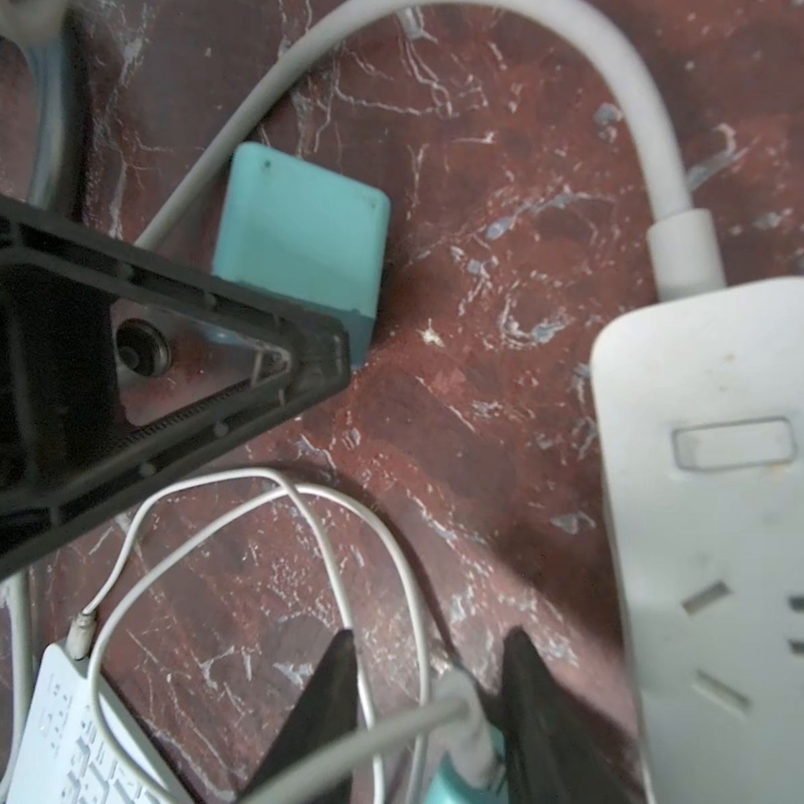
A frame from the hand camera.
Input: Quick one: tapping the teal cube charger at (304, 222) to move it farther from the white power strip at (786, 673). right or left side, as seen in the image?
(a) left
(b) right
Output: (b)
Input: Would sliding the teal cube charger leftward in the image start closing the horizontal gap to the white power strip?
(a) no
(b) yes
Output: (a)
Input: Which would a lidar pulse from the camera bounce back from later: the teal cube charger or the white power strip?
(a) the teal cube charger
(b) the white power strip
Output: (a)
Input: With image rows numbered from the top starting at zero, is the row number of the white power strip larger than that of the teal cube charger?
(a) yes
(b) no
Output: (a)
